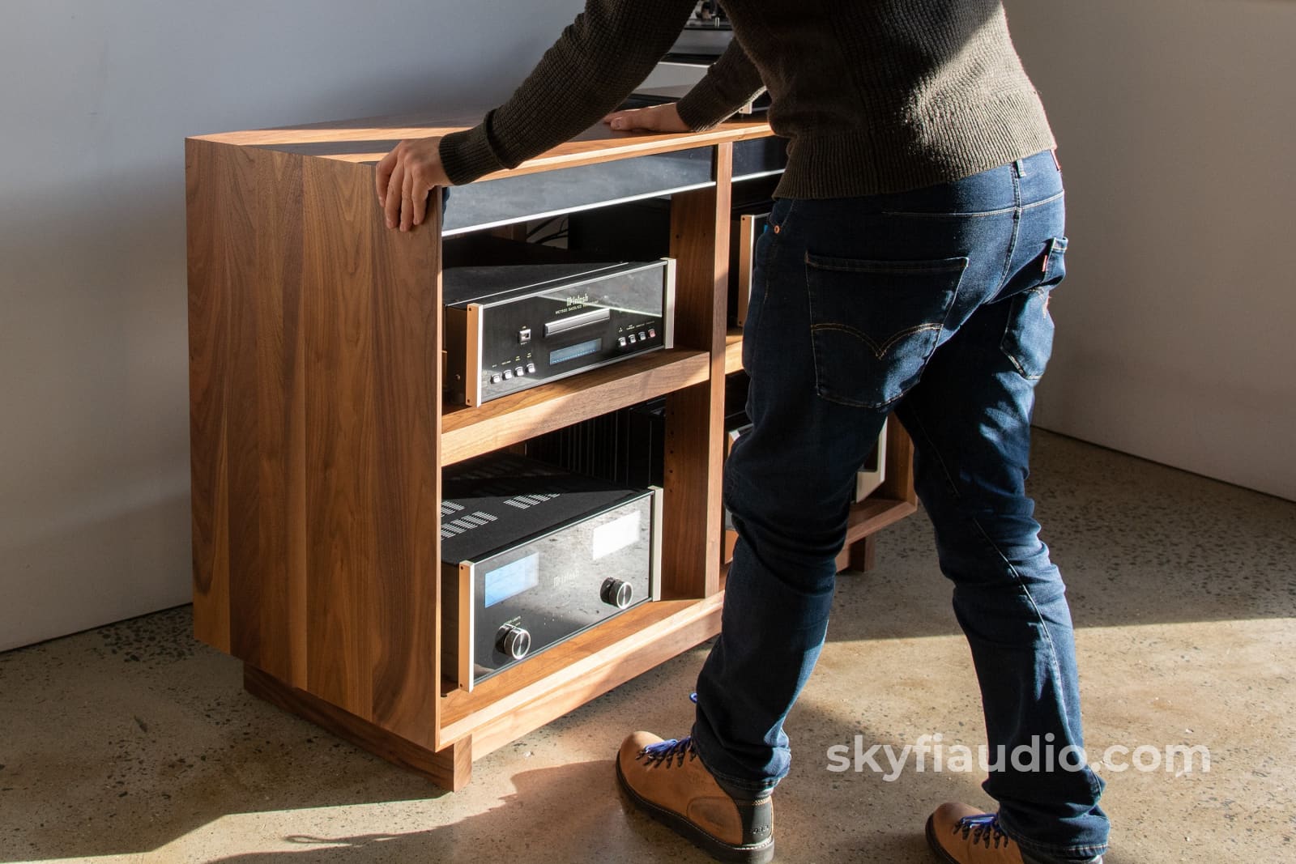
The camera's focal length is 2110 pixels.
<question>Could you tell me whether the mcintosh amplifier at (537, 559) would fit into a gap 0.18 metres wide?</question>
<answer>No</answer>
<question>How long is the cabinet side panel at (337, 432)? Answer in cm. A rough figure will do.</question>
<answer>It comes to about 74 centimetres.</answer>
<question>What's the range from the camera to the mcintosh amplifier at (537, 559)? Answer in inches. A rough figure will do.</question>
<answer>It's about 119 inches away.</answer>
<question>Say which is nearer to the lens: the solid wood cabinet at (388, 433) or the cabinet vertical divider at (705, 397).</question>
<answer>It looks like the solid wood cabinet is nearer.</answer>
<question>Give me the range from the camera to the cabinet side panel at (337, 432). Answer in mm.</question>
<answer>2885 millimetres from the camera.</answer>
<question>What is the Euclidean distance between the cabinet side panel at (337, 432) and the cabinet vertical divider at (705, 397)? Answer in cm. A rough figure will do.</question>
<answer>It's about 63 centimetres.</answer>
